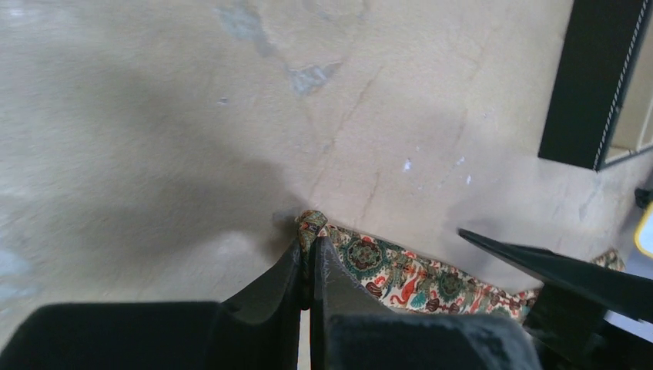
From where the picture was taken, the spot at pixel 340,35 is about 15.3 cm away.
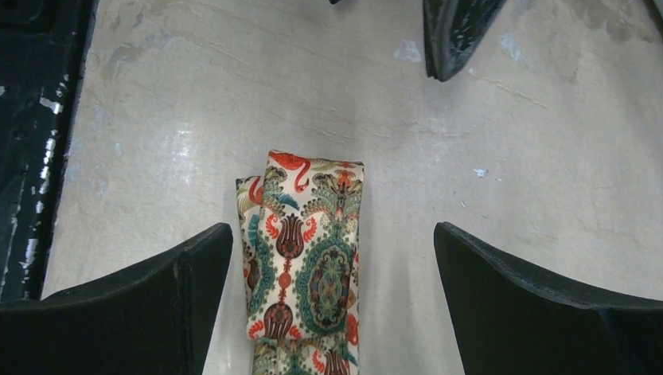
From where the picture was taken, the spot at pixel 589,80 is about 22.3 cm away.
